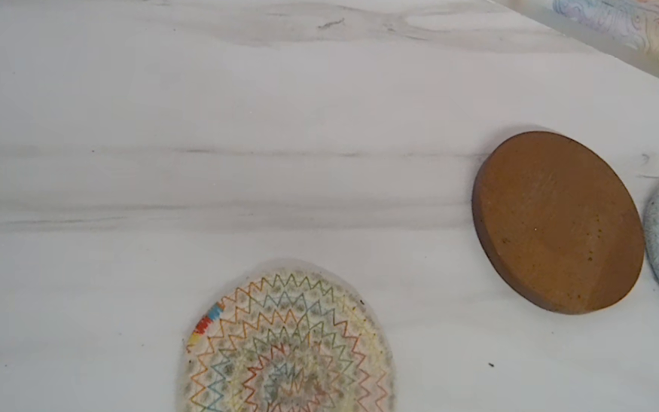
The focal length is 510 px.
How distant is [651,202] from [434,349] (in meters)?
0.18

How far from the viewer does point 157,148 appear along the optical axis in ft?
0.91

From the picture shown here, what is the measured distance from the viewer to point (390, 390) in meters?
0.25

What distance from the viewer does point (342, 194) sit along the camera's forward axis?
291mm

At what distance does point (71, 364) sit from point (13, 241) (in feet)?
0.21

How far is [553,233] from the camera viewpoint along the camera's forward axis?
0.30 meters

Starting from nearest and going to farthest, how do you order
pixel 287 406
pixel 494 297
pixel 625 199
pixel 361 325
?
pixel 287 406 < pixel 361 325 < pixel 494 297 < pixel 625 199

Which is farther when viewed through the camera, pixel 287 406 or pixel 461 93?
pixel 461 93

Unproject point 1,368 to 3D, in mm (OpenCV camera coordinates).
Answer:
(-144, 67, 221)

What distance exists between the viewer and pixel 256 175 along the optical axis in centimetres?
28.4

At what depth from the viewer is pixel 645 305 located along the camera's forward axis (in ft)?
1.01

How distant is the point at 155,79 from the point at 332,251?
0.14m

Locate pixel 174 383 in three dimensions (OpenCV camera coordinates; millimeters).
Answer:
(-72, 77, 235)

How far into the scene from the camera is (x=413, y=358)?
0.866 feet

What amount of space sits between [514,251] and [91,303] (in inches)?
8.77

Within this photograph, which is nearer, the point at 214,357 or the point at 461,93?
the point at 214,357

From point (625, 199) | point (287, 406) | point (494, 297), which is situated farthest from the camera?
point (625, 199)

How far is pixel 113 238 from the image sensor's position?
0.829 feet

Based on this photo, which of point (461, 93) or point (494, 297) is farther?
point (461, 93)

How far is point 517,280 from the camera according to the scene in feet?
0.93

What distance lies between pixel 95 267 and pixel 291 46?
171mm

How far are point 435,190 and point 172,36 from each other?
0.18 metres

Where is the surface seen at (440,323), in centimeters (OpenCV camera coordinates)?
(5.9, 5.9, 27.4)
